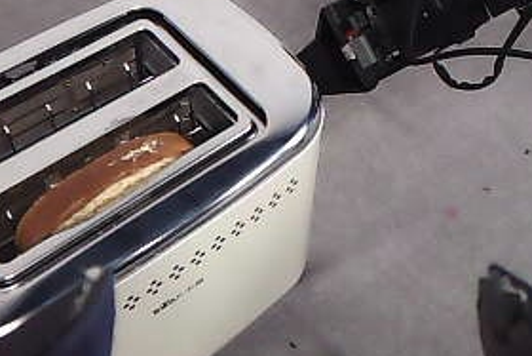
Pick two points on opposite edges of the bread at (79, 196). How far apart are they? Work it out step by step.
Actual span ≈ 9.7 cm
Endpoints: (15, 240), (175, 133)
Apparent span = sqrt((175 - 15)^2 + (240 - 133)^2) = 192 px
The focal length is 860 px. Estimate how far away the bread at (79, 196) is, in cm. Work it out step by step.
Distance = focal length * actual span / apparent span = 860 * 9.7 / 192 = 43.4 cm
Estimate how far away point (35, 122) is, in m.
0.48
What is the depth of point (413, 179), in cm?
66.3
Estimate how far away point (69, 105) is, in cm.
49.1
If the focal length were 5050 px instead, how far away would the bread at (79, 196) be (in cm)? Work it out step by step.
Distance = focal length * actual span / apparent span = 5050 * 9.7 / 192 = 255.1 cm
